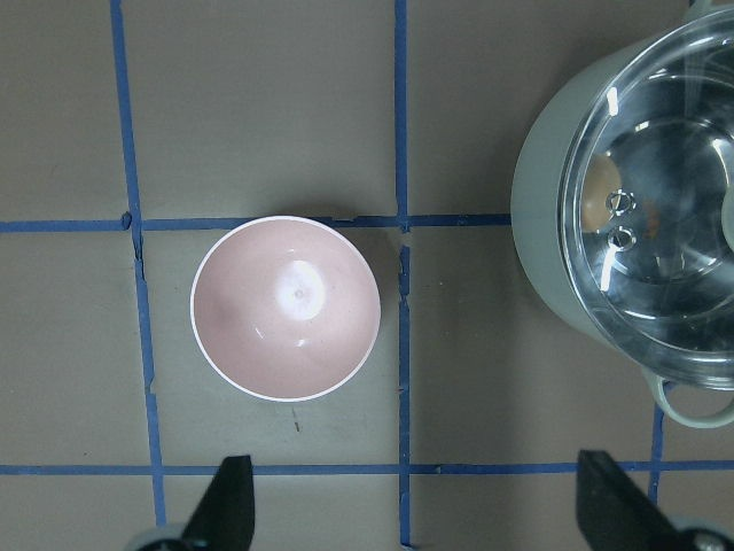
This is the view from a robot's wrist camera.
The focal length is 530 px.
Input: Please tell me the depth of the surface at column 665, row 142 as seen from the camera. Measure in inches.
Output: 16.0
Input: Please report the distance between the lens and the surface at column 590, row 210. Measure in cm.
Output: 39.5
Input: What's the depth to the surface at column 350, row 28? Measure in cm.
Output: 44.1
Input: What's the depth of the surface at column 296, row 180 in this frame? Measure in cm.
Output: 46.3
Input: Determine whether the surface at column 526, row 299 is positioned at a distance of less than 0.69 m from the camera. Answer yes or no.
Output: yes
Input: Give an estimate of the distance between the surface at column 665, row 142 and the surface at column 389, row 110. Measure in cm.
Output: 21.9
